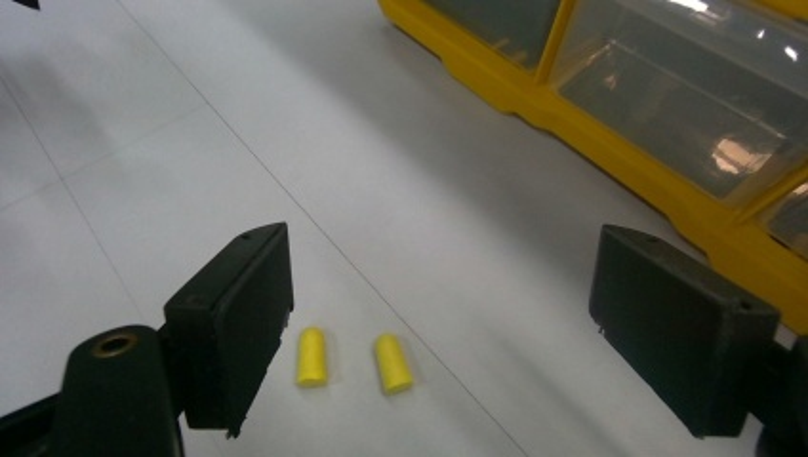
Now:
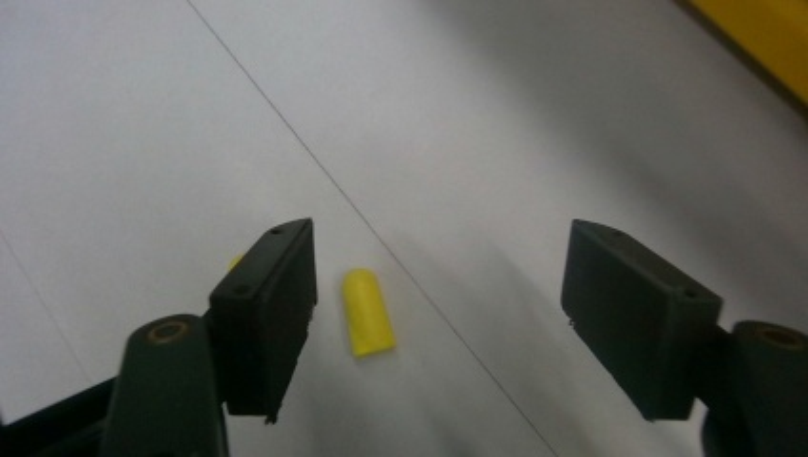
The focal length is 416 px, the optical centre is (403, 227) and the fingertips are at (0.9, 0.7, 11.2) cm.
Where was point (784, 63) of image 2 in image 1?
[647, 193]
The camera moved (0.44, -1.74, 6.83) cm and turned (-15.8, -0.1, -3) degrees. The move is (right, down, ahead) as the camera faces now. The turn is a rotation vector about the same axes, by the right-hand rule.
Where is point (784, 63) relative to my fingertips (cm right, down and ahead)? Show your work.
Match in image 1: (647, 193)
Lens distortion: small
Corrected for the turn = (647, 193) rotated by (15.8, 0.1, 3) degrees = (667, 86)
Disparity in x = 667 - 784 = -117 px
Pixels from centre = 667 - 403 = 264 px
Depth = (focal length * move right - pixels from centre * move ahead) / disparity = (416 * 0.44 - 264 * 6.83) / (-117) = (183.04 - 1803.12) / (-117) = -1620.08 / (-117) = 13.8 cm
Right of the camera = (x - centre x) * depth / focal length = (784 - 403) * 13.8 / 416 = 12.6 cm
Down from the camera = (y - centre y) * depth / focal length = (63 - 227) * 13.8 / 416 = -5.4 cm
Offset = (right, down, depth) - fingertips = (12.6, -5.4, 13.8) - (0.9, 0.7, 11.2) = (11.7, -6.1, 2.6) cm
Between the fingers? no
